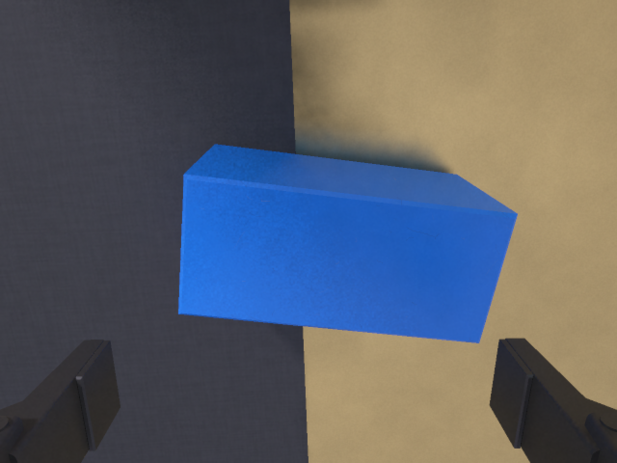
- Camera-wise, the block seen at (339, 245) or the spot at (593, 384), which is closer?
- The block seen at (339, 245).
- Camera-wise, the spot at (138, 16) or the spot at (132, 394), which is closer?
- The spot at (138, 16).
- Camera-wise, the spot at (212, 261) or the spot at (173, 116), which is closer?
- The spot at (212, 261).
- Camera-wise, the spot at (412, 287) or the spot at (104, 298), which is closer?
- The spot at (412, 287).
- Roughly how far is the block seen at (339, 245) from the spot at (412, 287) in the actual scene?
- Just about 2.7 centimetres.
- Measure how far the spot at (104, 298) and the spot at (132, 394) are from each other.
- Estimated: 5.2 centimetres.
